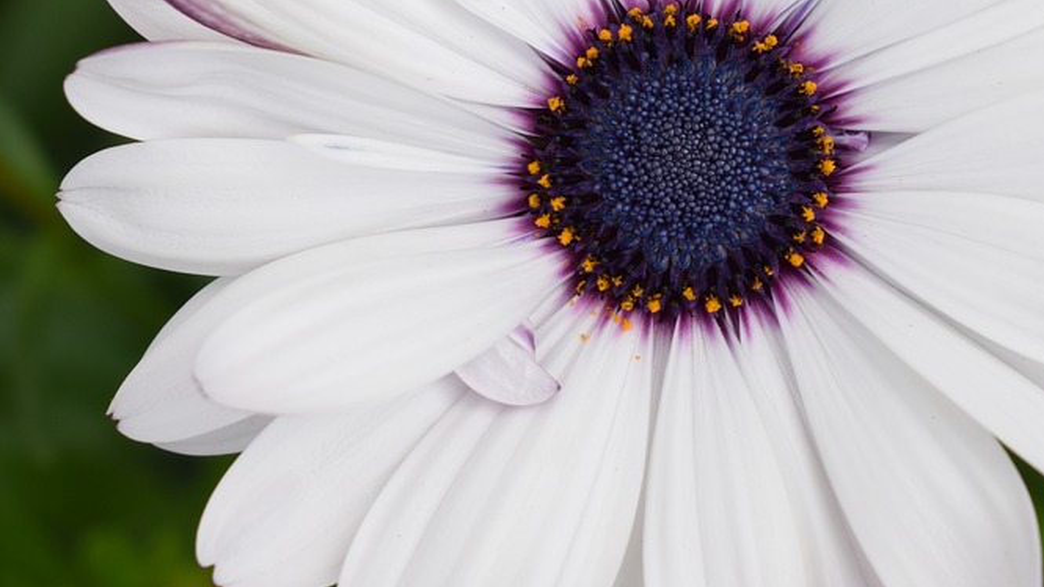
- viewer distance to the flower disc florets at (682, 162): 15 centimetres
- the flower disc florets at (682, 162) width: 2 centimetres
